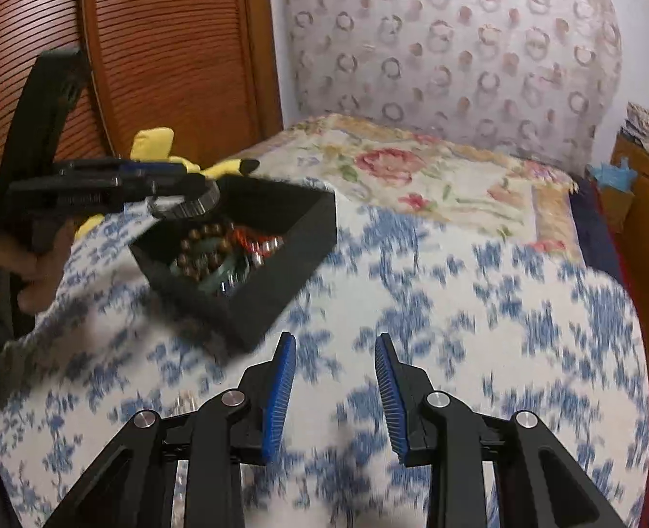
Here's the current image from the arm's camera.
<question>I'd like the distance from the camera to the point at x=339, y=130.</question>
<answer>49.9 inches.</answer>
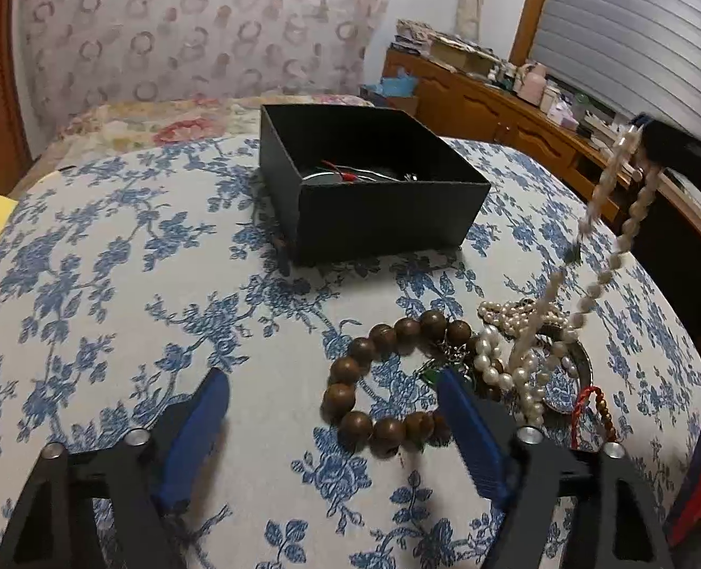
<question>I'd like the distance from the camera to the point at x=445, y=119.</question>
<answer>63.9 inches.</answer>
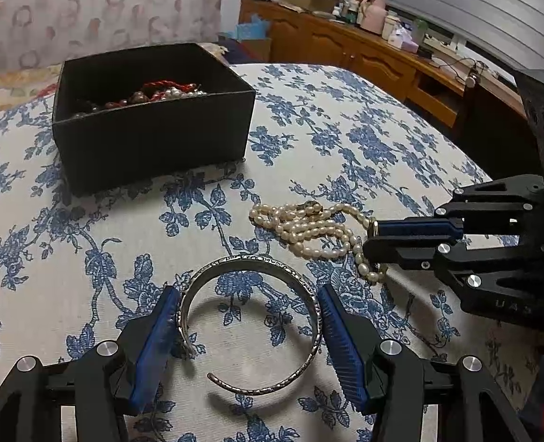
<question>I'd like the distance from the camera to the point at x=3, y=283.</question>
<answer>4.2 inches.</answer>
